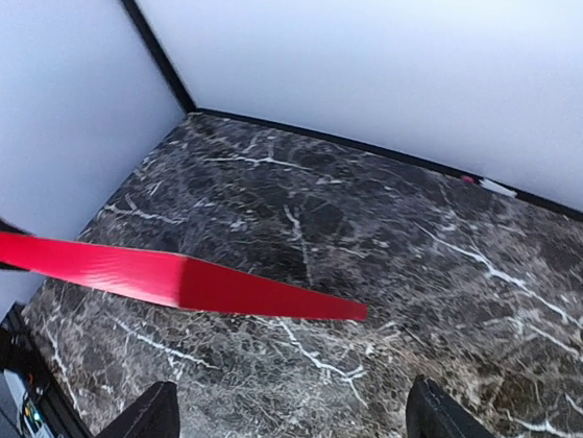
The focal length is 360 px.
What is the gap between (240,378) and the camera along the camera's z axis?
47.1cm

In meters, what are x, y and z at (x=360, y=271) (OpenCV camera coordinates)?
(0.102, 0.078, 0.520)

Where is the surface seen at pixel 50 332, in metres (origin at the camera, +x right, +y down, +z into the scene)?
(-0.516, 0.241, 0.619)

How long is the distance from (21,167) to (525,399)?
1019 millimetres

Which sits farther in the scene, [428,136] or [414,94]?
[428,136]

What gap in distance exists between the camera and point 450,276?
1.546 feet

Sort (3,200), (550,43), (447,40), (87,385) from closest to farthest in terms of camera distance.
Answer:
(550,43) < (447,40) < (87,385) < (3,200)

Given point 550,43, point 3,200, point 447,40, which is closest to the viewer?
point 550,43

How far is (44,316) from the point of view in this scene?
651 mm

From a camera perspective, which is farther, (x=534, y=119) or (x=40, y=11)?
(x=40, y=11)

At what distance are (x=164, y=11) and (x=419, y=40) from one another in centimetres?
58.6

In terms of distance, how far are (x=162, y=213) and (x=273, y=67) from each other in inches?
14.90

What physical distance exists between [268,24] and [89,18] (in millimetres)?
459

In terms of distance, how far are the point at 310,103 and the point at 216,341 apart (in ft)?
1.575

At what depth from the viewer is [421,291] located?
472 millimetres

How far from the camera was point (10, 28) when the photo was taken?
517mm

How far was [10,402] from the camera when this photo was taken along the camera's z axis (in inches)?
20.99

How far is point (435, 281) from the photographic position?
0.474 meters

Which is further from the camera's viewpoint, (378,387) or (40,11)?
(40,11)

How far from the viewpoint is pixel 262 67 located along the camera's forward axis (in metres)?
0.682

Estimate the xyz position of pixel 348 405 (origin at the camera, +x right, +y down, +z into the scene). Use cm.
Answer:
(7.3, 23.7, 41.0)

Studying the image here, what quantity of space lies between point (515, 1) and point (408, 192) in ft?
1.142

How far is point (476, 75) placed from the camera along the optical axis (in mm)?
429
